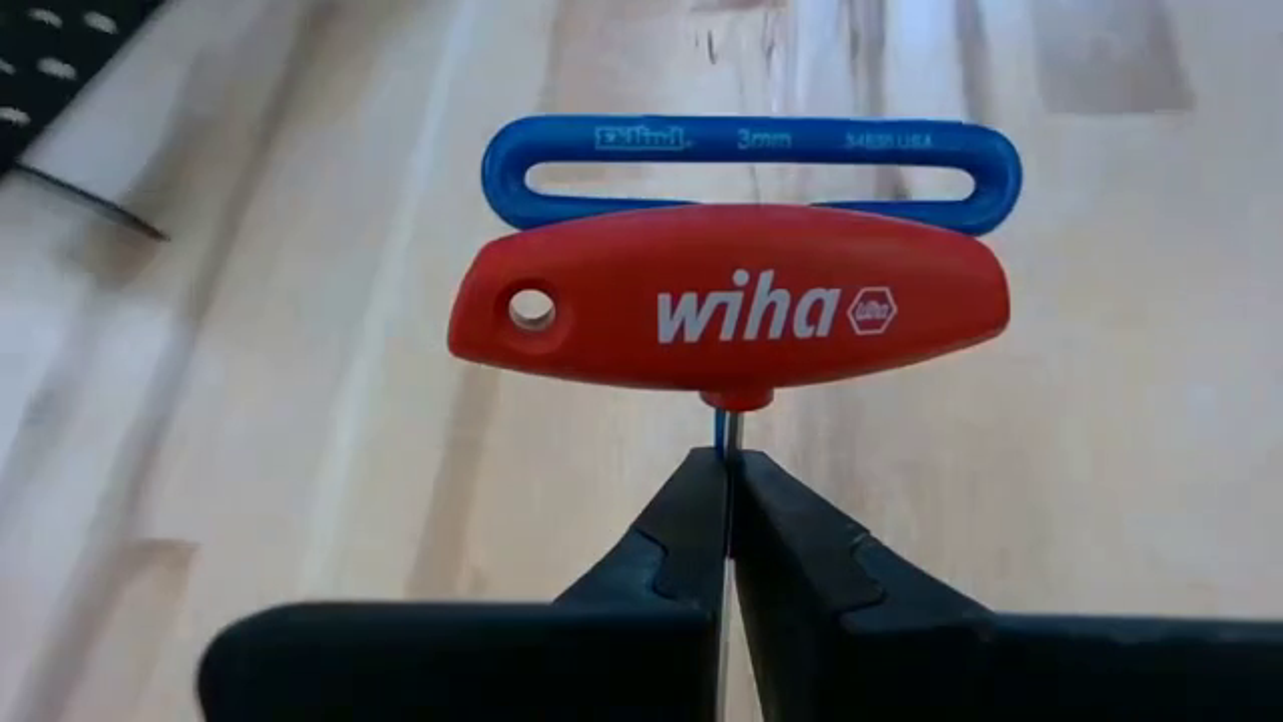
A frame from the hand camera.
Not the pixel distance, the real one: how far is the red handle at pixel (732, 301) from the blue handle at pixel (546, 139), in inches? 1.6 in
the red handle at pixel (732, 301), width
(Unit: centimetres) 2.7 cm
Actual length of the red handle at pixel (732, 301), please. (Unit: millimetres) 75 mm
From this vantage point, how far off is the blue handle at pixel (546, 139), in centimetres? 9.8 cm
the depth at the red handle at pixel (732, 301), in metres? 0.082 m
